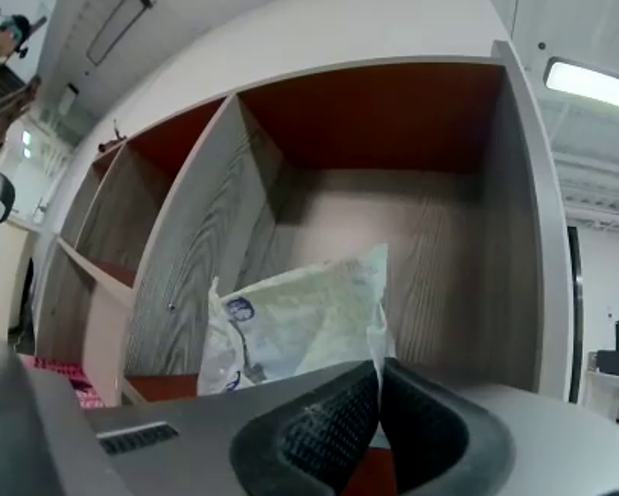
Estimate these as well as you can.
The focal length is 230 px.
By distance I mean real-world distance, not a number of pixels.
Measured point to point, point 545,251 and point 210,157 are 253 mm apart.
Compared with point 380,107, point 210,157 is farther from the lens by 30 mm.
Between point 218,131 and point 545,251, the one that lies farther from the camera is point 218,131.
In camera coordinates, point 248,207 has a depth of 262 mm.
Point 370,198 sits 257 mm from the camera.
The scene depth at point 464,267 is 184 mm.
Measured point to point, point 248,207 and point 464,267 are 237 mm apart.
Point 218,131 and point 380,107 are 154 mm apart.
